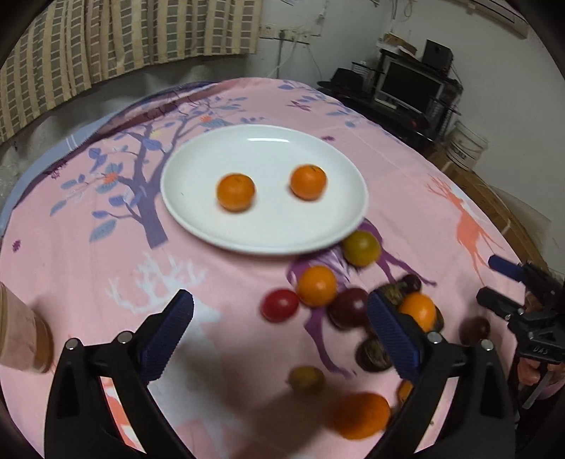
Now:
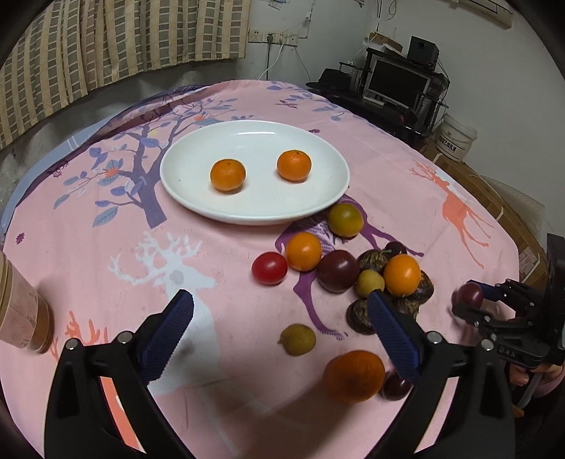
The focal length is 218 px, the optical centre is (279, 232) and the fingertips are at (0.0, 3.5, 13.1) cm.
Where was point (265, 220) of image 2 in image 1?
[276, 252]
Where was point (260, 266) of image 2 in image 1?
[270, 303]
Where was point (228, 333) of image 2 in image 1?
[234, 369]
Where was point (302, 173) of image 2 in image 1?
[317, 191]
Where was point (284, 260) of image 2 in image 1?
[296, 296]
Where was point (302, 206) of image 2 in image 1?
[317, 233]
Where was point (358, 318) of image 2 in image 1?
[368, 358]
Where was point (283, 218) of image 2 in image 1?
[296, 251]
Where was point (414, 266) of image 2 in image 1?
[430, 306]
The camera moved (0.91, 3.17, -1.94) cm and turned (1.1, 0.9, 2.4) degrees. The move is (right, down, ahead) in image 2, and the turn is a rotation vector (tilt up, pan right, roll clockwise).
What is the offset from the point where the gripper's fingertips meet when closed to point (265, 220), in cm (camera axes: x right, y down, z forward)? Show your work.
Match in image 1: (276, 252)
Lens distortion: small
Without the rotation = (276, 252) rotated by (-1.1, -0.9, -2.4) degrees = (273, 256)
Shift in y = 256 - 220 = 36 px
Pixels from centre = 256 - 232 = 24 px
Depth = (focal length × move down - pixels from centre × move ahead) / shift = (218 × 3.17 - 24 × (-1.94)) / 36 = (691.06 - (-46.56)) / 36 = 737.62 / 36 = 20.5 cm
Right of the camera = (x - centre x) × depth / focal length = (265 - 279) × 20.5 / 218 = -1.3 cm
Down from the camera = (y - centre y) × depth / focal length = (220 - 232) × 20.5 / 218 = -1.1 cm
From the fingertips = (right, down, depth) - fingertips = (-1.3, -1.1, 20.5) - (0.0, 3.5, 13.1) = (-1.3, -4.6, 7.4) cm
Between the fingers? no
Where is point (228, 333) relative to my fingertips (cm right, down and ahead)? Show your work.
Match in image 1: (234, 369)
Lens distortion: too large to triangulate
Estimated depth ≈ 15.9 cm
Right of the camera ≈ -4.1 cm
Down from the camera ≈ 8.2 cm
From the fingertips = (right, down, depth) - fingertips = (-4.1, 8.2, 15.9) - (0.0, 3.5, 13.1) = (-4.1, 4.7, 2.8) cm
Between the fingers? no
